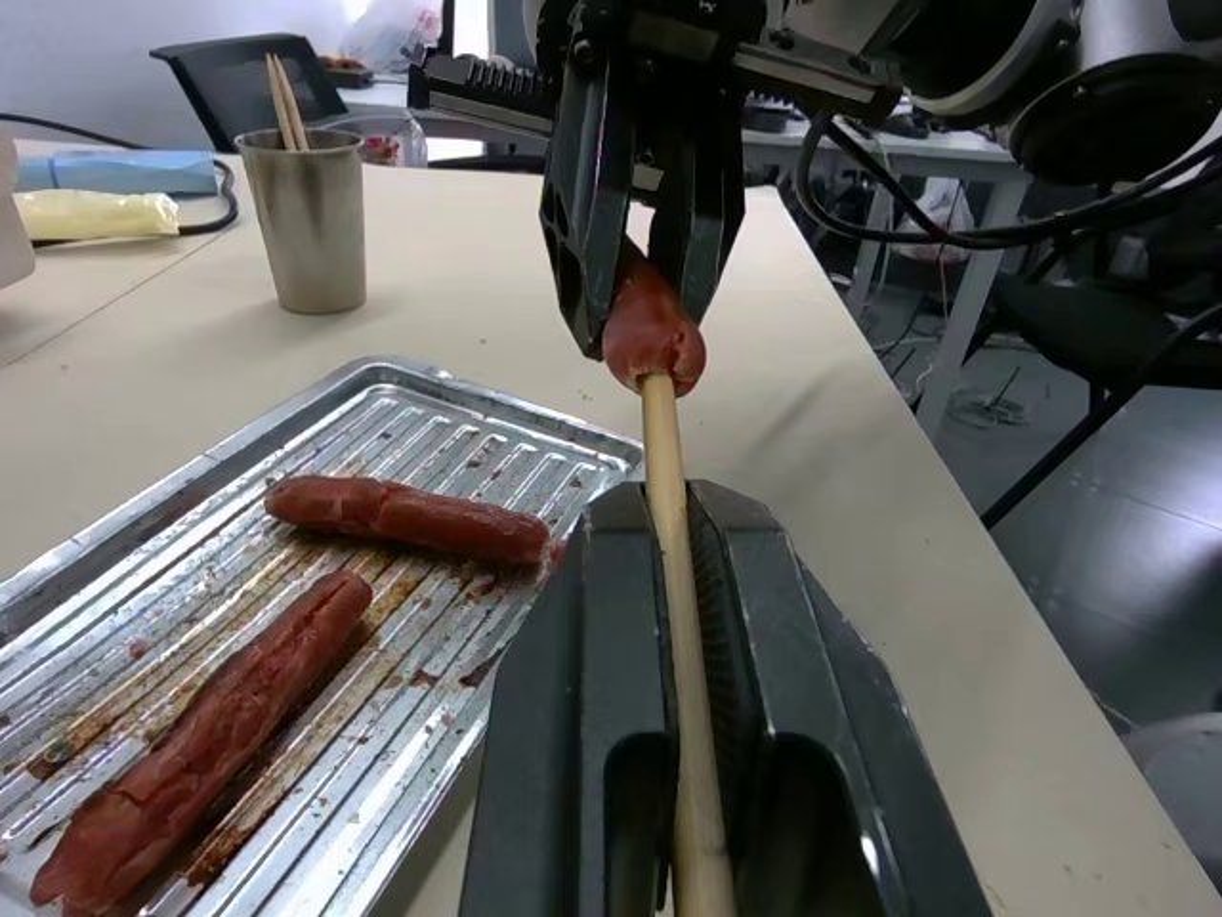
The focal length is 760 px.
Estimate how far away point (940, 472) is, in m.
0.33
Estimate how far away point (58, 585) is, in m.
0.22
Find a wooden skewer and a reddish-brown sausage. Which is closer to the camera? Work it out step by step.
Wooden skewer: pixel (701, 860), depth ≈ 6.4 cm
Reddish-brown sausage: pixel (652, 335), depth ≈ 12.5 cm
Compare the depths: 6.4 < 12.5
Answer: wooden skewer
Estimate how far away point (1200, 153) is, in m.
0.27
